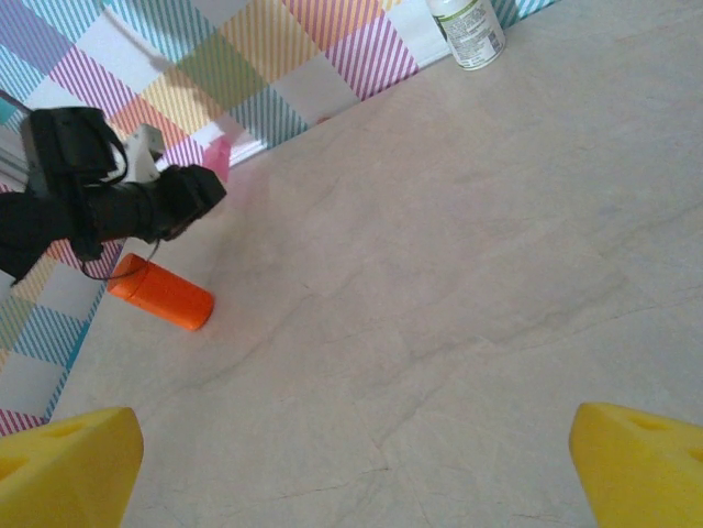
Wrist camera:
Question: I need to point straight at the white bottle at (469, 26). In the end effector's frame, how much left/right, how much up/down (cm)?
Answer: right by 11.3 centimeters, up by 9.6 centimeters

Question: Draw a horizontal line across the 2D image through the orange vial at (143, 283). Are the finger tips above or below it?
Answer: below

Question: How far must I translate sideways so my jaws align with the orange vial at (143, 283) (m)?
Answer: left by 0.223 meters

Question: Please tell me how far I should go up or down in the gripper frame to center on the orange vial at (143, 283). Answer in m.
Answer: down by 0.151 meters

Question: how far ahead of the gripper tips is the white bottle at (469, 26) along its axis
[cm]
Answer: 39.5 centimeters

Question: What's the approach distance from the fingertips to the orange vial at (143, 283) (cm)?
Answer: 34.1 centimeters

